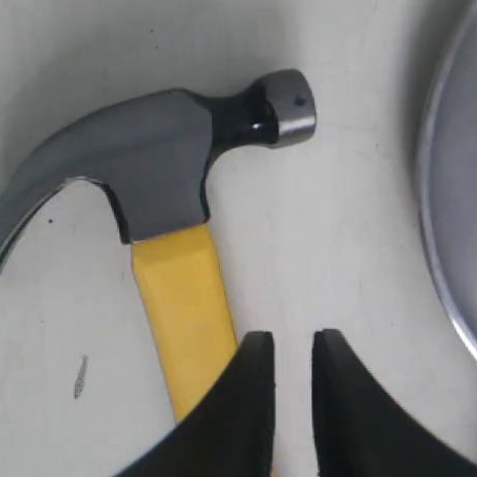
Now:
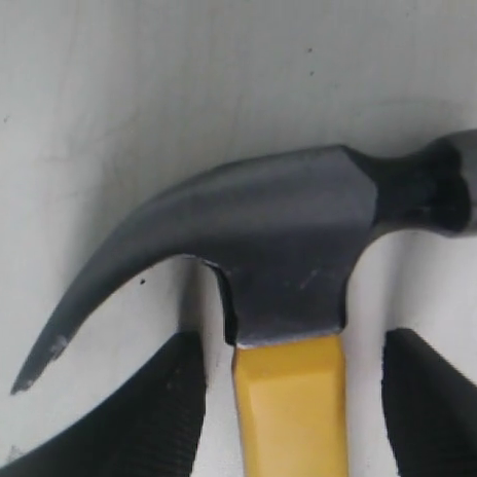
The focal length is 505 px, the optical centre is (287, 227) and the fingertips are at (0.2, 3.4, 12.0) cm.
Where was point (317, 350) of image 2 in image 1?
[191, 235]
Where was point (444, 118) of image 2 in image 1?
[259, 70]
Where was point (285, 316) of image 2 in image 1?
[162, 213]
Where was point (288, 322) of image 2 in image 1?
[165, 217]
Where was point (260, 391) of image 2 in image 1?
[154, 272]
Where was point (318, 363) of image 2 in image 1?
[193, 245]
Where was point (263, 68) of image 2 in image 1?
[119, 46]
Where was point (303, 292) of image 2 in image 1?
[172, 193]
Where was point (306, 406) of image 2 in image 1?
[191, 278]
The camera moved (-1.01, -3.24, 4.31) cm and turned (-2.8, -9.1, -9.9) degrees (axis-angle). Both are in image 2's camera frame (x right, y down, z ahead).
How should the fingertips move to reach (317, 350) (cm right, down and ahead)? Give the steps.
Same point in image 1: (191, 235)
Lens distortion: small
Without the rotation = (191, 235) rotated by (2.8, 9.1, 9.9) degrees = (274, 201)
Parallax in y = 201 − 350 = -149 px
Pixels from centre = 201 − 227 = -26 px
Depth = (focal length × move down − pixels from centre × move ahead) / parallax = (505 × (-3.24) − (-26) × 4.31) / (-149) = (-1636.2 − (-112.06)) / (-149) = -1524.14 / (-149) = 10.2 cm
Right of the camera = (x − centre x) × depth / focal length = (317 − 287) × 10.2 / 505 = 0.6 cm
Down from the camera = (y − centre y) × depth / focal length = (350 − 227) × 10.2 / 505 = 2.5 cm
Offset = (right, down, depth) − fingertips = (0.6, 2.5, 10.2) − (0.2, 3.4, 12.0) = (0.4, -0.9, -1.8) cm
Is that point where the fingertips would close? maybe
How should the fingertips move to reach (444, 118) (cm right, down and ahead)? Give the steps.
Same point in image 1: (259, 70)
Lens distortion: small
Without the rotation = (259, 70) rotated by (2.8, 9.1, 9.9) degrees = (370, 46)
Parallax in x = 370 − 444 = -74 px
Pixels from centre = 370 − 287 = 83 px
Depth = (focal length × move right − pixels from centre × move ahead) / parallax = (505 × (-1.01) − 83 × 4.31) / (-74) = (-510.05 − 357.73) / (-74) = -867.78 / (-74) = 11.7 cm
Right of the camera = (x − centre x) × depth / focal length = (444 − 287) × 11.7 / 505 = 3.6 cm
Down from the camera = (y − centre y) × depth / focal length = (118 − 227) × 11.7 / 505 = -2.5 cm
Offset = (right, down, depth) − fingertips = (3.6, -2.5, 11.7) − (0.2, 3.4, 12.0) = (3.4, -5.9, -0.3) cm
Is that point where the fingertips would close? no
